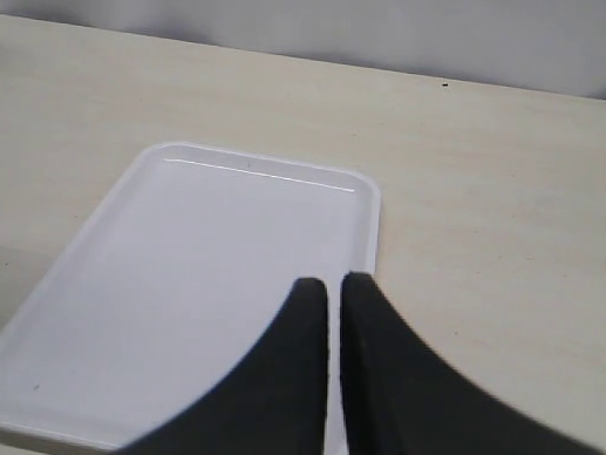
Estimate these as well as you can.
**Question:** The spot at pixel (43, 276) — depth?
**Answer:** It's 14.2 inches away.

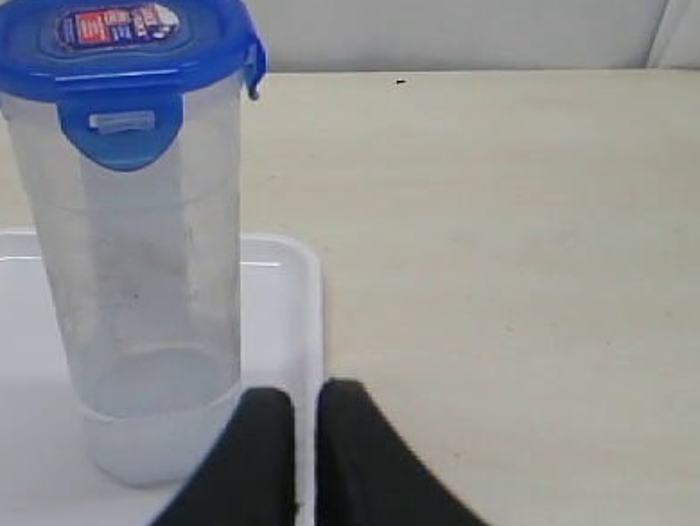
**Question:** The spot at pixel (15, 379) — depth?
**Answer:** It's 15.5 inches away.

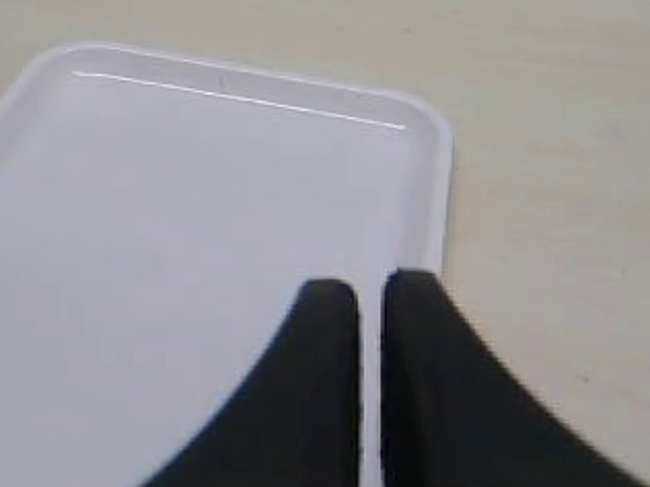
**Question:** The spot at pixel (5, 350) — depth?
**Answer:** It's 14.0 inches away.

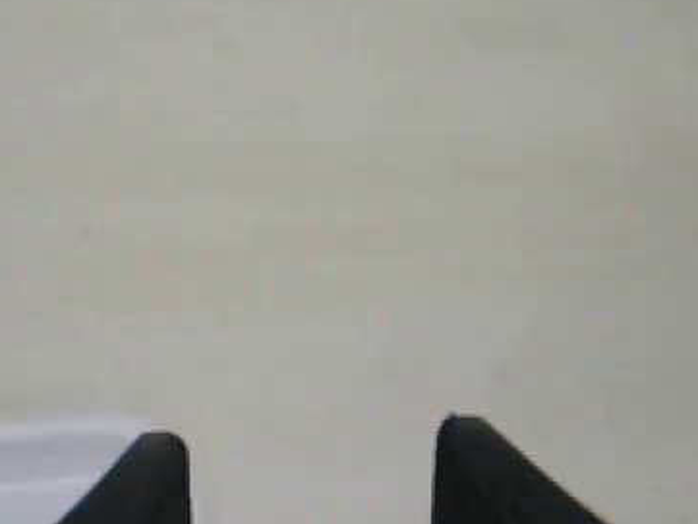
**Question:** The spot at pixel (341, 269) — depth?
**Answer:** It's 15.2 inches away.

